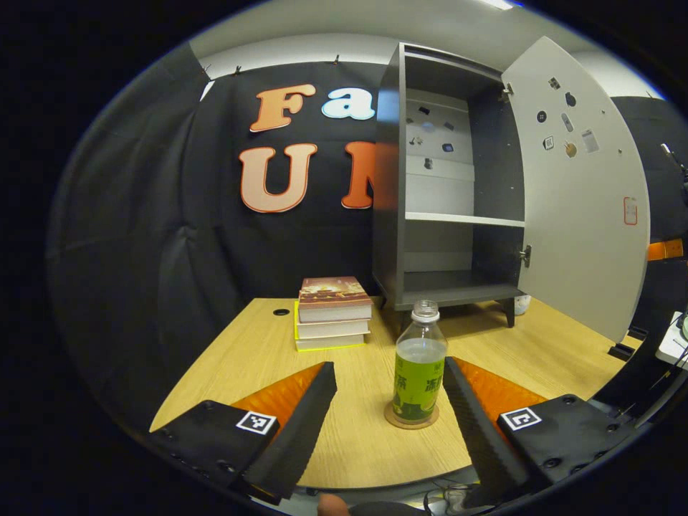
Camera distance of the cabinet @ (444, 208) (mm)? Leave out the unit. 701
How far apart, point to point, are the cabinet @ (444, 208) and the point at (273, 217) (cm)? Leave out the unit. 64.1
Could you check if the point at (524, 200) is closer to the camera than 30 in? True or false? True
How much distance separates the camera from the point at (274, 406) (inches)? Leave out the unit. 3.5
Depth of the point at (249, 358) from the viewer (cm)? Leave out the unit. 42.6
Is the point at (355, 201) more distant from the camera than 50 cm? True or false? True
